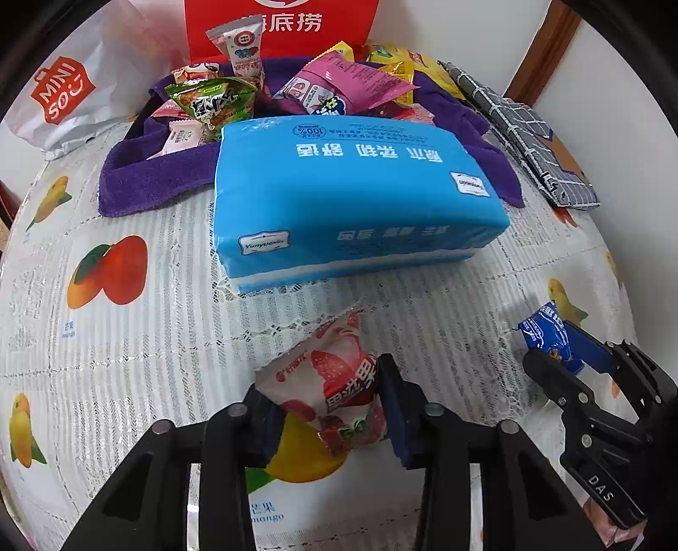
1. Please tell me the depth of the point at (154, 251) as seen from the camera. (in metres) Format: JSON
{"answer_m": 0.138}
2. Please tell me the depth of the point at (319, 166) as seen from the camera. (in metres) Format: JSON
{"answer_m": 0.102}
3. Please tell me the depth of the point at (241, 134) as seen from the camera. (in metres) Format: JSON
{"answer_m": 0.106}
